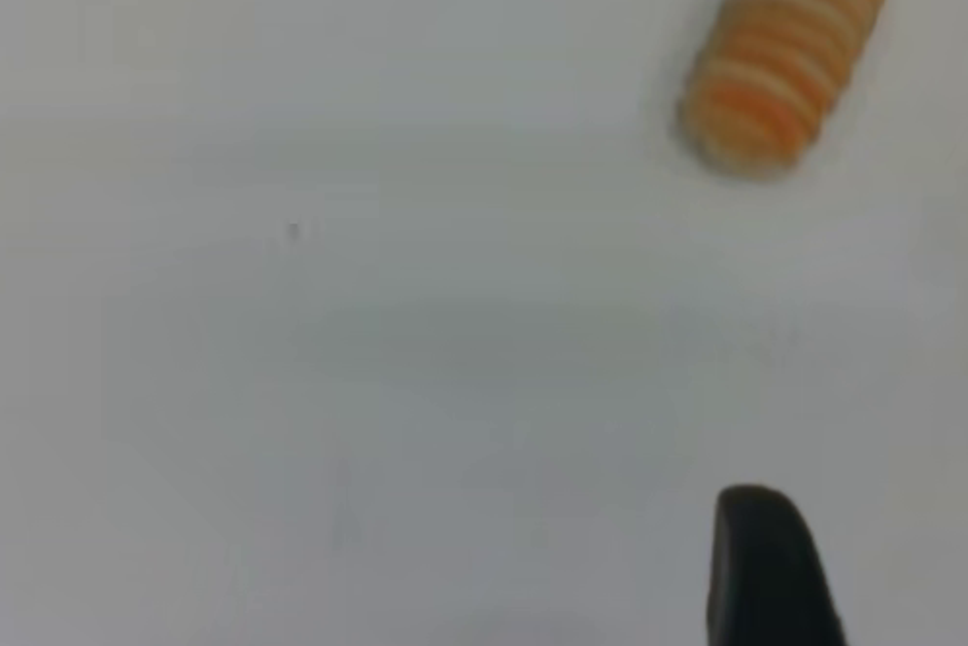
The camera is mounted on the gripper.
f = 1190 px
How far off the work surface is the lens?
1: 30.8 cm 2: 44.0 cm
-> 2
